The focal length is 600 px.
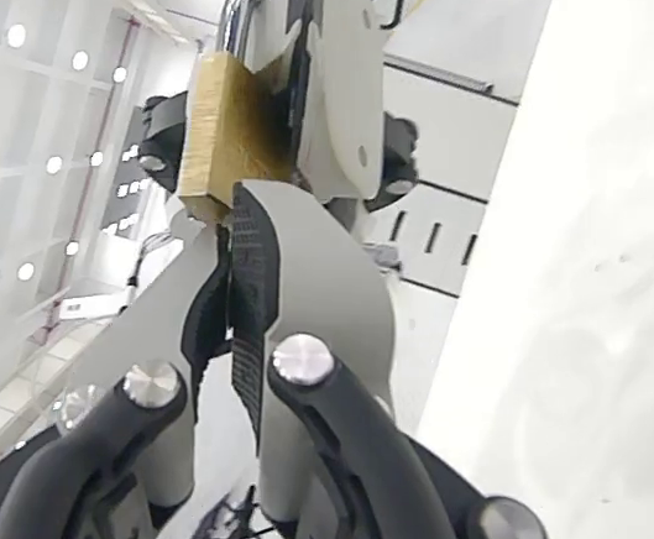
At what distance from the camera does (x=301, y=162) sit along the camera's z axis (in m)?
0.130

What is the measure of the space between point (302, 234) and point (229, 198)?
18mm

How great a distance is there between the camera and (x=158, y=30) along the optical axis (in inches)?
244.06

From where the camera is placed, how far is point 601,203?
0.403 metres

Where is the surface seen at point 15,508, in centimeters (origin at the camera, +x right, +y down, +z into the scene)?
(-3.6, 2.9, 6.6)

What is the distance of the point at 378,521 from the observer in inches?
2.84

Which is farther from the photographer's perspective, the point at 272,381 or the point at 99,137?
the point at 99,137

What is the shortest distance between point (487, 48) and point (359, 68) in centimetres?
346.1

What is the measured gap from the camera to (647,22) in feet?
1.319

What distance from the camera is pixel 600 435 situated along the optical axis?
1.131 ft

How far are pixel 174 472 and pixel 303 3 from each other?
0.094m

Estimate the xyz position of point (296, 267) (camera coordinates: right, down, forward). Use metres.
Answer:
(-0.005, 0.000, 0.102)

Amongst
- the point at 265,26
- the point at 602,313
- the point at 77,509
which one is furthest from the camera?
the point at 602,313

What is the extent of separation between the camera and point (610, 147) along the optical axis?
0.408 m

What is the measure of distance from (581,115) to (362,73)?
0.360 metres

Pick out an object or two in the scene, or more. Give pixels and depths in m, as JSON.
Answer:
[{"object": "brass padlock", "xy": [230, 137], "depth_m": 0.116}, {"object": "steel shackle", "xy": [241, 11], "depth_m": 0.126}]

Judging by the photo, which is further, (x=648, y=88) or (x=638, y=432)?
(x=648, y=88)

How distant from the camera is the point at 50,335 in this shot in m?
6.374
